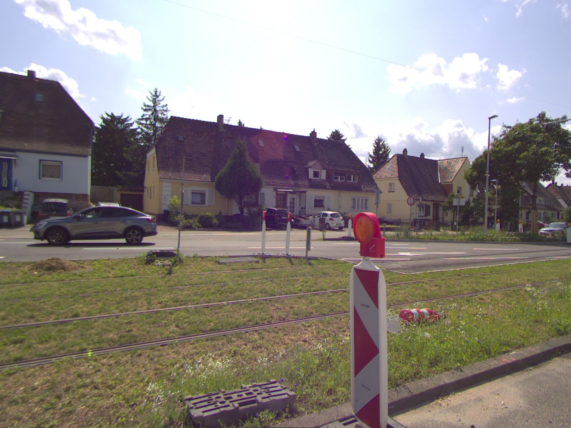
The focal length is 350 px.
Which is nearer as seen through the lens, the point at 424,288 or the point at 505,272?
the point at 424,288

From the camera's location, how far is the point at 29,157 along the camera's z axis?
24.3 meters

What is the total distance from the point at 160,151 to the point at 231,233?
42.2 feet

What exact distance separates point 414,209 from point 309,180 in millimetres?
15448

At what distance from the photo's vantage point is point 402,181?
43.7m

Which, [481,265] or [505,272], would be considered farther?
[481,265]

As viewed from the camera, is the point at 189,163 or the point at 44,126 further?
the point at 189,163

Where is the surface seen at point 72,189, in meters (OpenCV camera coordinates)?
(-15.40, -1.69, 25.55)

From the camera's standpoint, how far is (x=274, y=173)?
3422 cm

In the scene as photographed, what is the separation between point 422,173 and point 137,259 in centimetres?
4461

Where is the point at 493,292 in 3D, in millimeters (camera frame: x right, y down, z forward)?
(4595, 1670, 7715)

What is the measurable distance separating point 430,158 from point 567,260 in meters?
40.4

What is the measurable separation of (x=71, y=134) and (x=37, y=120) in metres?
2.40

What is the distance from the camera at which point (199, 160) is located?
1224 inches

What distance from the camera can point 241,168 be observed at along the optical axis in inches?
1110

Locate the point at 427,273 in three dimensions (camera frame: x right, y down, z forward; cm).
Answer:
(402, 162, 993)

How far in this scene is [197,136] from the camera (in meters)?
32.9

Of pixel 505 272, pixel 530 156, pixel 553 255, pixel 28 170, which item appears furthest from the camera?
pixel 530 156

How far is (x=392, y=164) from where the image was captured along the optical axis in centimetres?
4580

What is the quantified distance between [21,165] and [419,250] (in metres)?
25.9

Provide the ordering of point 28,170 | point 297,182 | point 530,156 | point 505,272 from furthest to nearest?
point 297,182 → point 530,156 → point 28,170 → point 505,272

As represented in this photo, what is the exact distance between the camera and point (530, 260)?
13.5 m

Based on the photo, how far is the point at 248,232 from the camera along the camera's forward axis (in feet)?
71.7
